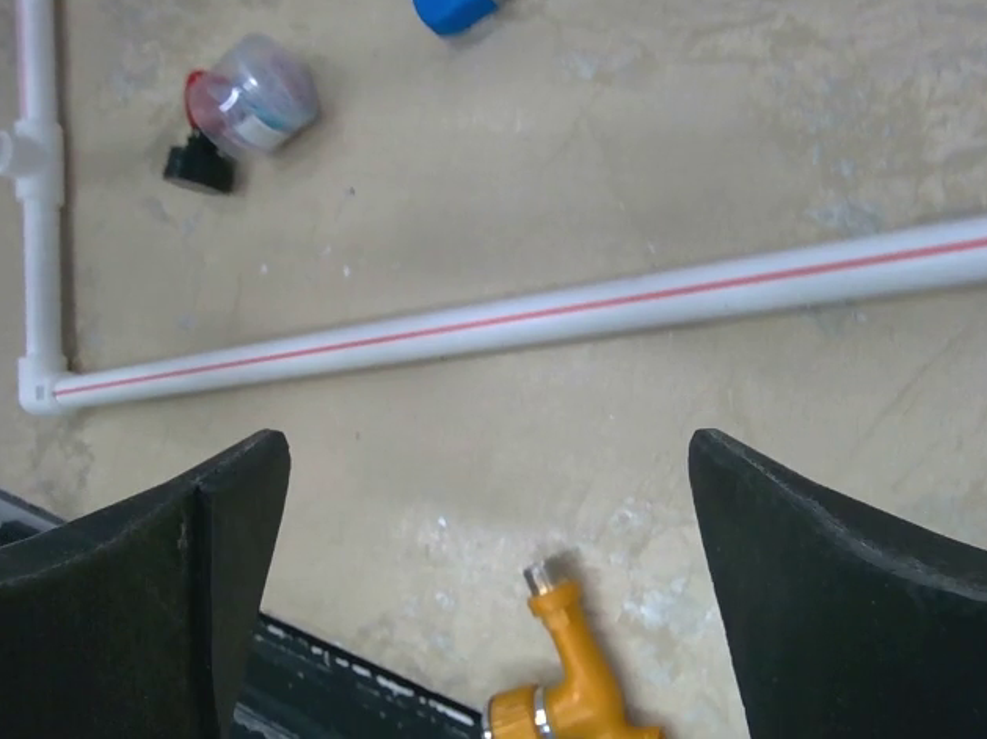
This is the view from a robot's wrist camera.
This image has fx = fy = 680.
The lateral move that lines the hand up with the orange curved plastic faucet near (x=578, y=708) is 41 millimetres right.
